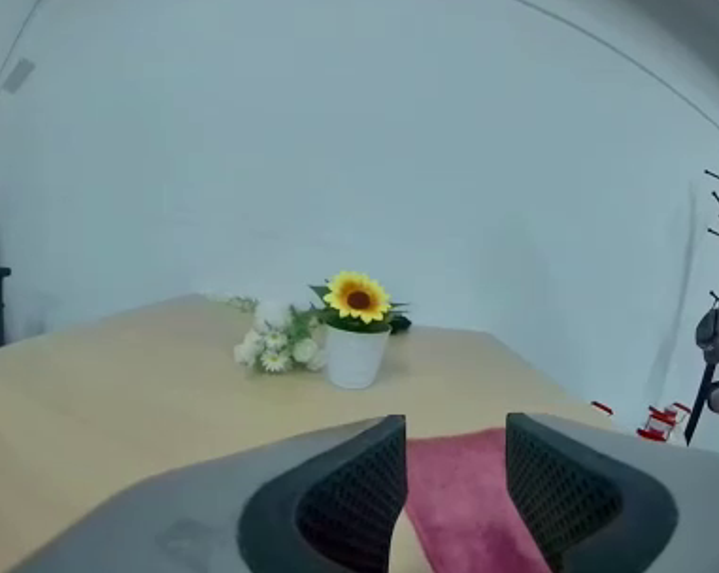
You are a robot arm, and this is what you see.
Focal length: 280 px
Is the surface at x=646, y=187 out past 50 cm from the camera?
Yep.
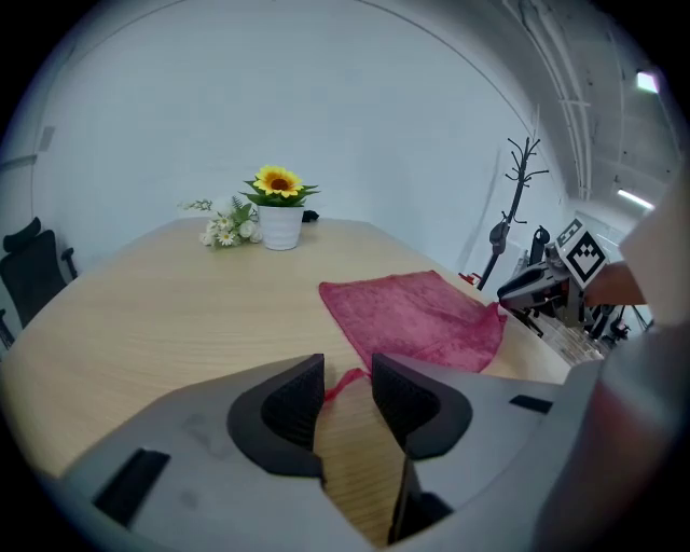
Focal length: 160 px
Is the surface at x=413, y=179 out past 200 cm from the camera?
Nope.
